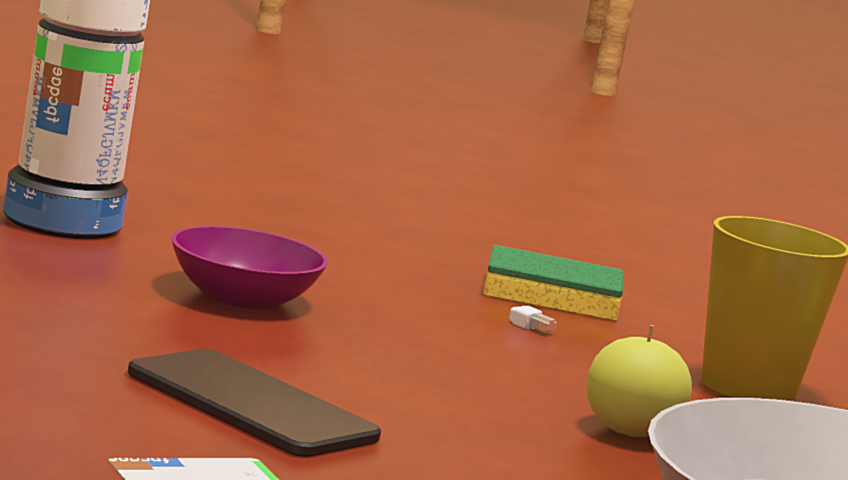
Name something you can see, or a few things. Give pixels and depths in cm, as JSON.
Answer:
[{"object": "can", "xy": [63, 207], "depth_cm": 163.0}, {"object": "phone", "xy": [255, 402], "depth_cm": 134.3}]

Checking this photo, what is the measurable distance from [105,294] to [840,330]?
581 millimetres

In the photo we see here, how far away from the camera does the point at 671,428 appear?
1340 mm

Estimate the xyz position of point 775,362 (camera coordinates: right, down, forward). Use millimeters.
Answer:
(230, 80, 1542)

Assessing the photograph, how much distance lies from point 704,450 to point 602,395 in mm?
80

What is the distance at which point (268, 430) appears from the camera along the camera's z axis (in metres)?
1.30

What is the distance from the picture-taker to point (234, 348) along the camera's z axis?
146.3 centimetres

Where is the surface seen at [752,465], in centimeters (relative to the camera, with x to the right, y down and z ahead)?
(19.3, 13.3, 138.5)

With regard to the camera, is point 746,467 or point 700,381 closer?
point 746,467

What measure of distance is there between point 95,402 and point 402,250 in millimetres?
495

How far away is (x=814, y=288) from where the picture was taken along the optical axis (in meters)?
1.53

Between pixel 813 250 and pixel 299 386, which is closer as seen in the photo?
pixel 299 386

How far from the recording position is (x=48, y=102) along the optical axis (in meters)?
1.62

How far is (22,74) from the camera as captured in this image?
2.15 metres

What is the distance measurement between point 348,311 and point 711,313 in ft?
0.80

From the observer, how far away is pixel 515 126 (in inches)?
92.15

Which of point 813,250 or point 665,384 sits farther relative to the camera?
point 813,250

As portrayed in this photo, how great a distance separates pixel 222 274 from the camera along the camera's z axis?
1.52 m
